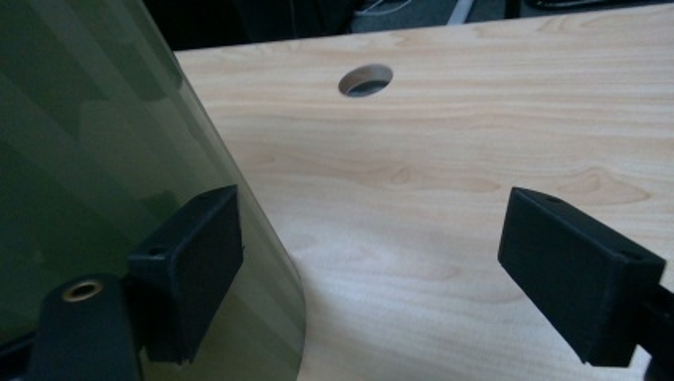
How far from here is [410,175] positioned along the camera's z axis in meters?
0.221

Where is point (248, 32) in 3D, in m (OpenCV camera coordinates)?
(-0.386, -0.709, 1.530)

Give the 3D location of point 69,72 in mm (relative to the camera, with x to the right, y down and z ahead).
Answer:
(-53, -24, 68)

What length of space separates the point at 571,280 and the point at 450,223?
119mm

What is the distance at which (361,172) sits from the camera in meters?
0.236

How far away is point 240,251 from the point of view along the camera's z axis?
0.099 metres

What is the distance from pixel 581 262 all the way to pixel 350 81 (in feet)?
0.901

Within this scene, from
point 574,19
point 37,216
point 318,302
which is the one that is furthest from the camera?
point 574,19

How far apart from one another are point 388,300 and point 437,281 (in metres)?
0.026

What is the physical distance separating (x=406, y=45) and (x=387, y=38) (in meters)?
0.028

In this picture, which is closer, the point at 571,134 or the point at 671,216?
the point at 671,216

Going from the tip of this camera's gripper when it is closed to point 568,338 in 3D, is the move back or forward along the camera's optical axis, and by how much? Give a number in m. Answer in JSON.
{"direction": "back", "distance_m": 0.039}

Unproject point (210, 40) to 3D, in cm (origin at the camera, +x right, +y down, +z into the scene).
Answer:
(-55.2, -66.9, 151.7)

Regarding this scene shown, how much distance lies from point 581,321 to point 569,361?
88mm

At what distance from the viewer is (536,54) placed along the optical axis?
0.261m

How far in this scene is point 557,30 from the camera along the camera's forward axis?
272 millimetres

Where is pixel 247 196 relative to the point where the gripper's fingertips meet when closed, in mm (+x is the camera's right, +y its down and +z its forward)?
(-46, -6, 32)

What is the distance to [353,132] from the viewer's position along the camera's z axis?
0.266m

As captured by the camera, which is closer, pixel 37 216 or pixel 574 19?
pixel 37 216

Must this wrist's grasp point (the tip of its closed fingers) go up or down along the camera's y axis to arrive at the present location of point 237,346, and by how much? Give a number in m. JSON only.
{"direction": "down", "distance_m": 0.044}

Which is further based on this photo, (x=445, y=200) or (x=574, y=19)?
(x=574, y=19)

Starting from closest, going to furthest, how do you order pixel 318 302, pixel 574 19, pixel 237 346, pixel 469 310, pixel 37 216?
pixel 37 216, pixel 237 346, pixel 469 310, pixel 318 302, pixel 574 19

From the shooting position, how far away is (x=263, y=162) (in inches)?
10.84

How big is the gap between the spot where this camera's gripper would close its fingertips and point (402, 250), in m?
0.085

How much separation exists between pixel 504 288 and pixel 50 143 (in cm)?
17.3

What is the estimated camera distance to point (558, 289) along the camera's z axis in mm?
76

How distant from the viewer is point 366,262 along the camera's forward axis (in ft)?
0.626
